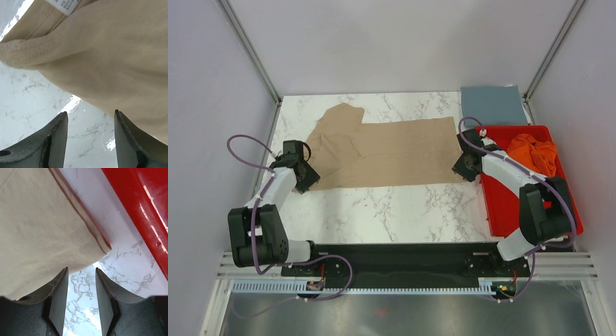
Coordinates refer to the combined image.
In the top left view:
Input: What distance separates the tan cloth at (x=154, y=47) from the camera?
a. 6.8 inches
b. 10.1 inches
c. 15.1 inches
Output: a
Input: Depth of the spot at pixel (x=23, y=61) from the viewer?
a. 3.1 inches
b. 6.1 inches
c. 12.0 inches
Output: b
Input: The spot at pixel (x=81, y=49) to the tan cloth at (x=154, y=47), how far?
a. 1.5 inches
b. 2.6 inches
Output: b
Input: If I'm looking through this camera, how far away is the spot at pixel (x=81, y=49)?
a. 6.5 inches
b. 9.4 inches
Output: a
Input: Quick one: depth of the spot at pixel (x=159, y=27)?
a. 6.5 inches
b. 2.6 inches
c. 1.6 inches
d. 4.1 inches
Output: a
